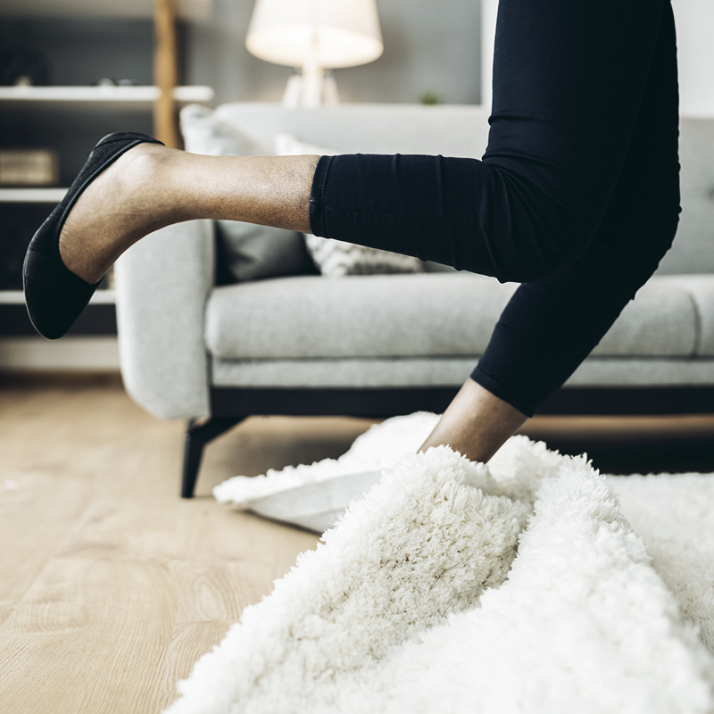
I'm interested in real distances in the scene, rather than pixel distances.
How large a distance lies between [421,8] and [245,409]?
238cm

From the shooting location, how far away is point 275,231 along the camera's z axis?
4.55ft

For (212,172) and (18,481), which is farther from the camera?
(18,481)

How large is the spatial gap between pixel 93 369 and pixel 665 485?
7.40 feet

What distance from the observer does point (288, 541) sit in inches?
36.5

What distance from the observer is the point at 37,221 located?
257 centimetres

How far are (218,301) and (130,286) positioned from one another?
16cm

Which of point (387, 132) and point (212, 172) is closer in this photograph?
point (212, 172)

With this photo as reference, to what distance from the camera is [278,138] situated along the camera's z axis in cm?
154

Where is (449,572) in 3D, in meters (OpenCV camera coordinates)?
(0.09, 0.22, 0.61)

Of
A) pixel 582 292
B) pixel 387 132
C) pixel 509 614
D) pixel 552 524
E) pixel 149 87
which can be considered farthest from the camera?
pixel 149 87

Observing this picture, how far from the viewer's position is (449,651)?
52cm

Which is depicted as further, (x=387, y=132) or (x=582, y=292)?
(x=387, y=132)

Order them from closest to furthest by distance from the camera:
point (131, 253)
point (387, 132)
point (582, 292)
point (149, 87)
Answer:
point (582, 292) < point (131, 253) < point (387, 132) < point (149, 87)

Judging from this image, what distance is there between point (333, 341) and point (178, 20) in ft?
7.14

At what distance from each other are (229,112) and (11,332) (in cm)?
147

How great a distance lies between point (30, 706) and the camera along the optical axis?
546 mm

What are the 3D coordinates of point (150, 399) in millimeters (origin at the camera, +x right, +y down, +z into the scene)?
(-381, 78, 1133)

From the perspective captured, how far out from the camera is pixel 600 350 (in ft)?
3.83

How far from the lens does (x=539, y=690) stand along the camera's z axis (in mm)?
422

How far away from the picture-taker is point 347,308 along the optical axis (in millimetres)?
1145

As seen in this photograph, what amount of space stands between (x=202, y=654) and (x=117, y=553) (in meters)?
0.31

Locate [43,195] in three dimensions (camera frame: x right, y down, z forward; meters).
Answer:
(-1.17, -0.60, 2.29)
